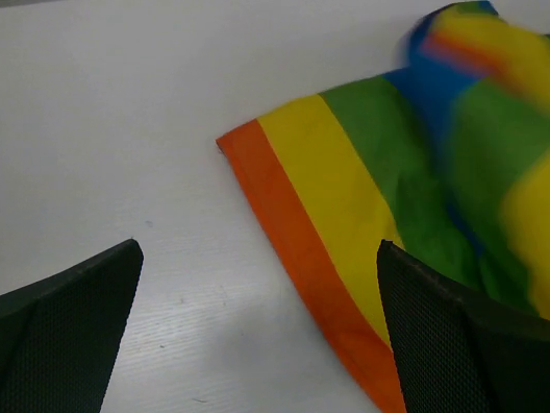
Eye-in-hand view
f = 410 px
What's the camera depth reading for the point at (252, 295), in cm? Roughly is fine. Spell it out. Thirty-nine centimetres
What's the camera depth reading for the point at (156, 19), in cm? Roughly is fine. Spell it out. Forty-seven centimetres
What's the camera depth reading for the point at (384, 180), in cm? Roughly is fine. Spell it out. Thirty-nine centimetres
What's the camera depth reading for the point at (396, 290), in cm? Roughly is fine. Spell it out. Twelve centimetres
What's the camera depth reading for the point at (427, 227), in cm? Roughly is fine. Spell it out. Thirty-eight centimetres
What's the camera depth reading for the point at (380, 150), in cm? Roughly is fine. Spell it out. Forty centimetres
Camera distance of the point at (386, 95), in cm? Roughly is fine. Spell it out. Forty-two centimetres
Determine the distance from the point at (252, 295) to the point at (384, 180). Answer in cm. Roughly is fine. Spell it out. Seventeen centimetres
